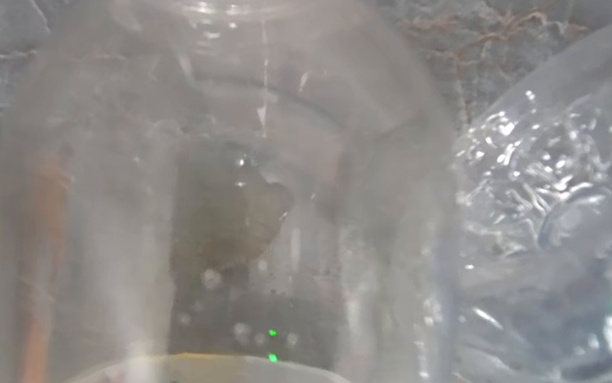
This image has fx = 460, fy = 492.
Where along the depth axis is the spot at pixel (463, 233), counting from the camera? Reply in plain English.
That's 11 centimetres.
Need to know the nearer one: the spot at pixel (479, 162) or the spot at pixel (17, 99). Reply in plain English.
Going with the spot at pixel (17, 99).
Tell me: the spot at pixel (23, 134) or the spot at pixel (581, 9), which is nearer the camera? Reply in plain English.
I'd say the spot at pixel (23, 134).
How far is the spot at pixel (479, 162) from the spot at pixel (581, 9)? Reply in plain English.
~4 centimetres
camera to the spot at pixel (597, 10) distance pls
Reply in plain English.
Depth: 13 centimetres.
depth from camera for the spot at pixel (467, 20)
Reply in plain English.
Roughly 12 centimetres from the viewpoint.
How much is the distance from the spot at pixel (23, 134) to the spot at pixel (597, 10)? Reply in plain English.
I'd say 14 centimetres.
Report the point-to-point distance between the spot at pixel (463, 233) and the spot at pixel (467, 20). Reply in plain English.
Around 5 centimetres, point to point.
